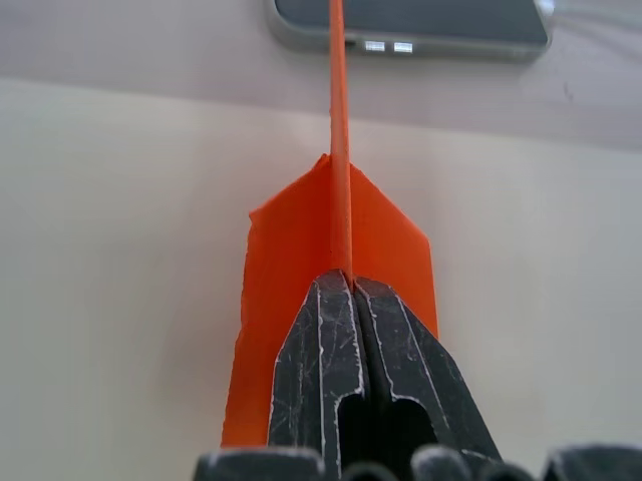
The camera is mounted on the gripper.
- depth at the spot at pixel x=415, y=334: 6.9 cm
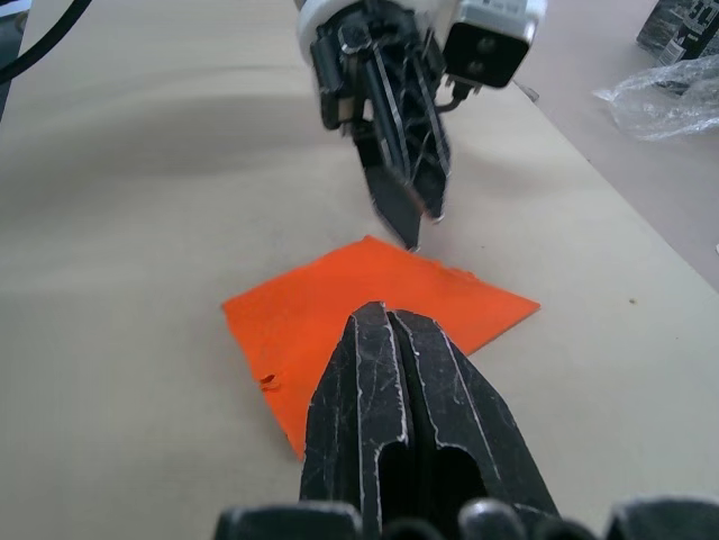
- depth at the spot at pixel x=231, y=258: 20.7 cm
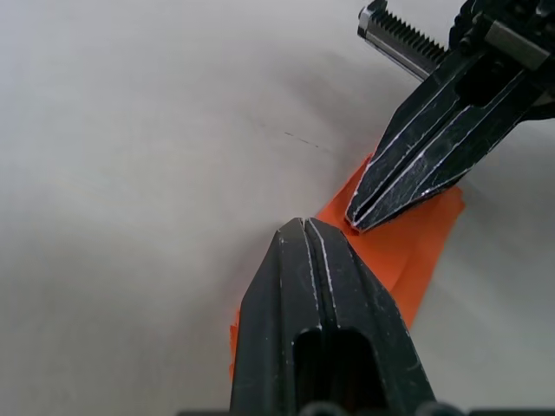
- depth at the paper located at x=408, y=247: 10.9 cm
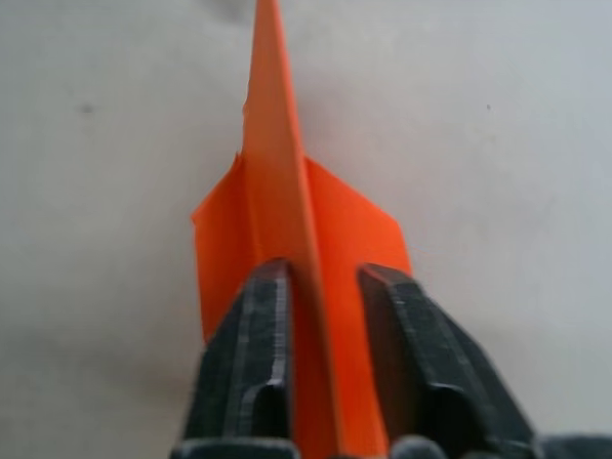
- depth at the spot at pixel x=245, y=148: 12.5 cm
